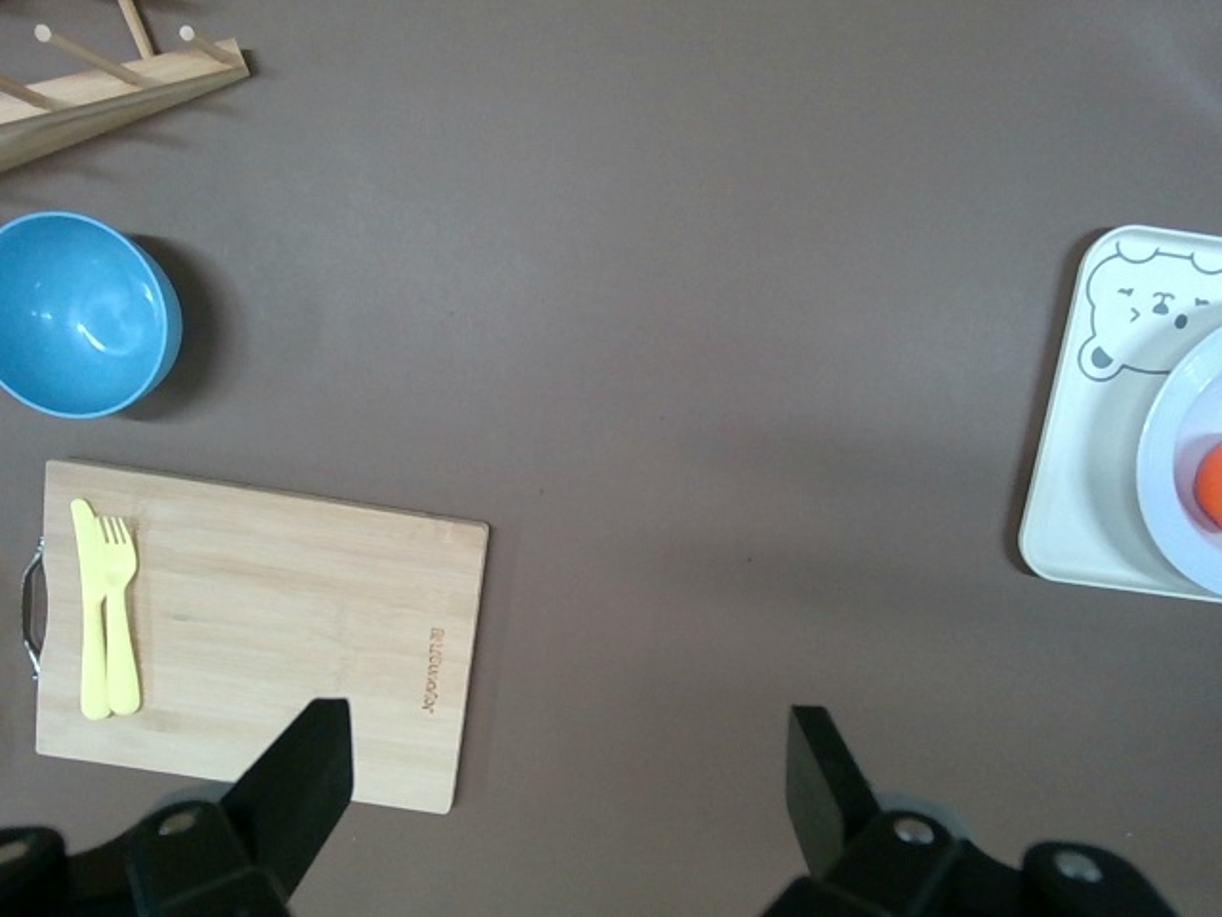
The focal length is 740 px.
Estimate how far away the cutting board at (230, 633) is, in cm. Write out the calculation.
Actual size ~ 32.4 cm
Opposite edges: (49, 606), (468, 669)
Size in pixels = sqrt((468 - 49)**2 + (669 - 606)**2) = 424 px
Distance from the camera = focal length * actual size / size in pixels = 740 * 32.4 / 424 = 56.5 cm
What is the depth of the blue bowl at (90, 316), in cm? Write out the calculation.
Actual size ~ 13.3 cm
Opposite edges: (90, 218), (90, 417)
Size in pixels = 417 - 218 = 199 px
Distance from the camera = focal length * actual size / size in pixels = 740 * 13.3 / 199 = 49.5 cm
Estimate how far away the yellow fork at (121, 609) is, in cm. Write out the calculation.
Actual size ~ 15.5 cm
Opposite edges: (117, 517), (126, 714)
Size in pixels = sqrt((126 - 117)**2 + (714 - 517)**2) = 197 px
Distance from the camera = focal length * actual size / size in pixels = 740 * 15.5 / 197 = 58.2 cm
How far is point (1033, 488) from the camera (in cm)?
55.8
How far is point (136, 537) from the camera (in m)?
0.552
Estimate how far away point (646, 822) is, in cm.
60.3
